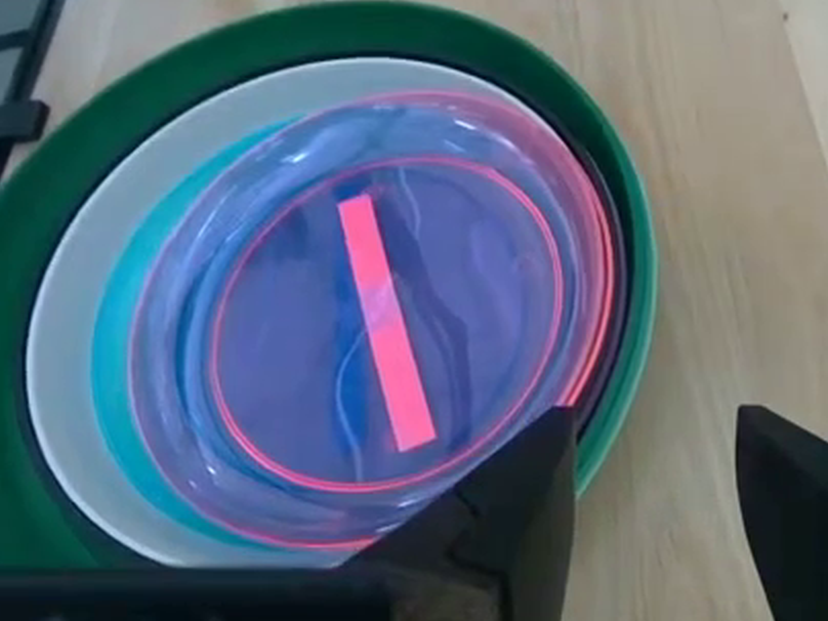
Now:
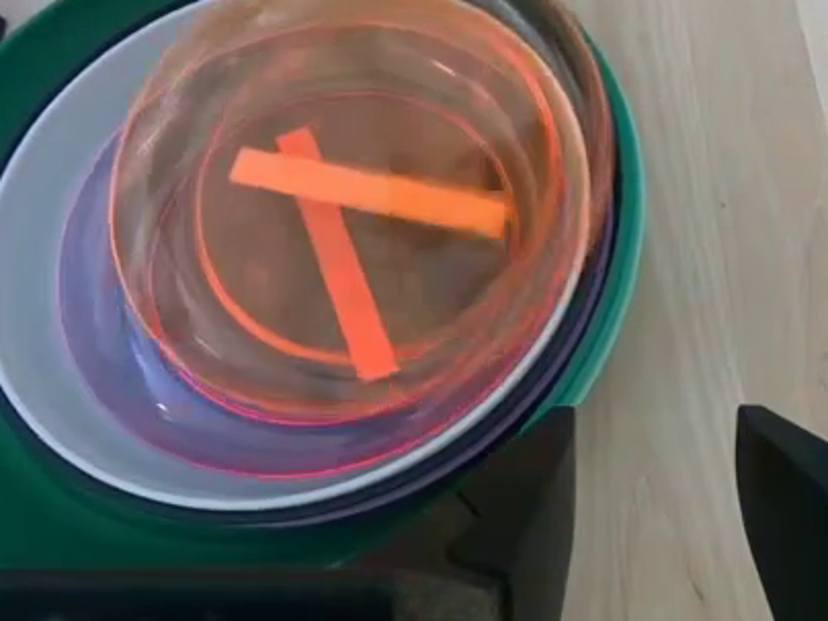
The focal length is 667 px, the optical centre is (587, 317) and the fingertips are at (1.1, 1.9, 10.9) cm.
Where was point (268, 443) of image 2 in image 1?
[300, 514]
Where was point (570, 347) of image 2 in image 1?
[589, 410]
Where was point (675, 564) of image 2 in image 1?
out of view
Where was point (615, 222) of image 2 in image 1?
[628, 289]
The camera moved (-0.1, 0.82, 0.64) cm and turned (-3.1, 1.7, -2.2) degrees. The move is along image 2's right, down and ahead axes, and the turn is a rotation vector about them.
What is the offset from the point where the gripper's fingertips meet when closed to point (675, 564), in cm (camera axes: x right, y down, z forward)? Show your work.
Match in image 1: out of view, so can't triangulate
Depth ~ 19.8 cm
Right of the camera = (x - centre x) * depth / focal length = (675 - 587) * 19.8 / 667 = 2.6 cm
Down from the camera = (y - centre y) * depth / focal length = (564 - 317) * 19.8 / 667 = 7.3 cm
Offset = (right, down, depth) - fingertips = (2.6, 7.3, 19.8) - (1.1, 1.9, 10.9) = (1.5, 5.4, 8.9) cm
If I closed now, would that point be between the fingertips? no
